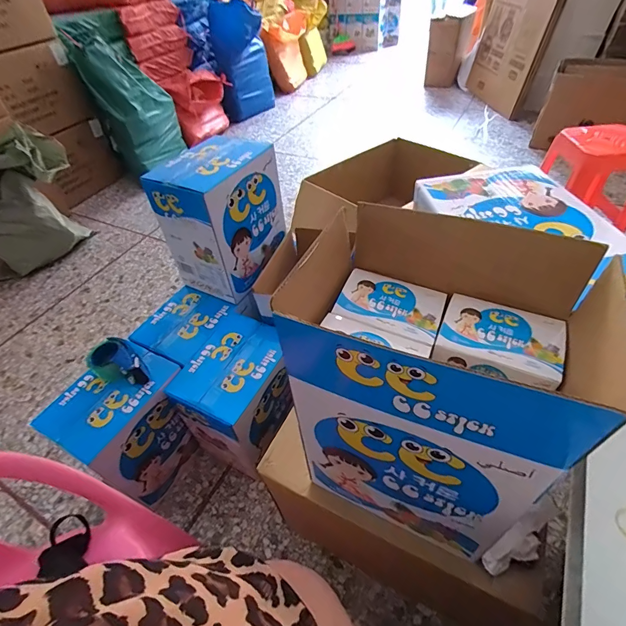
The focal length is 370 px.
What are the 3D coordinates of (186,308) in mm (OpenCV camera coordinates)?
(-393, -13, 1139)

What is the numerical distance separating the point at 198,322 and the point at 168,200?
13.82 inches

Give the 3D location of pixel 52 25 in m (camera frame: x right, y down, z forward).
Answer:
(-1.453, -1.602, 2.049)

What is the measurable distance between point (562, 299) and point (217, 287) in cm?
89.1

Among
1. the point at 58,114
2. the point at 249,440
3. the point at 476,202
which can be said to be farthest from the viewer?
the point at 58,114

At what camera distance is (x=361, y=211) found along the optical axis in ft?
1.666

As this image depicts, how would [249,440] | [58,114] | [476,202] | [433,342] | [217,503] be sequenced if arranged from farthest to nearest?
[58,114], [217,503], [249,440], [476,202], [433,342]

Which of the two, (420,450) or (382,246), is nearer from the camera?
(420,450)

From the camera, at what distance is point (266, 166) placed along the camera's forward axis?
103.4 centimetres

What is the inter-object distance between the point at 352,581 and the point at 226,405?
0.545 metres

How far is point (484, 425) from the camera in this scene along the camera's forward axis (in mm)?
343

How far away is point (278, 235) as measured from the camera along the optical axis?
118.5 cm

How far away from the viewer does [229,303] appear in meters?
1.117

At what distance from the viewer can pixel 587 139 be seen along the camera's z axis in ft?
4.824

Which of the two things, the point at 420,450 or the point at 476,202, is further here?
the point at 476,202

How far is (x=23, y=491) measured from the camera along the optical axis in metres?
1.160

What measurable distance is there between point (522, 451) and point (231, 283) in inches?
34.00

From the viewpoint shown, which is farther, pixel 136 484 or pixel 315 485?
pixel 136 484

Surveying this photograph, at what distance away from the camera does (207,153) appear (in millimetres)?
1000

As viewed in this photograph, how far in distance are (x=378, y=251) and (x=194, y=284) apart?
79.3 centimetres

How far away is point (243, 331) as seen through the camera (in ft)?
3.389

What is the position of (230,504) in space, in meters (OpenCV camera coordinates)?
(-0.244, 0.567, 1.084)

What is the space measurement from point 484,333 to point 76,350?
1.678 metres
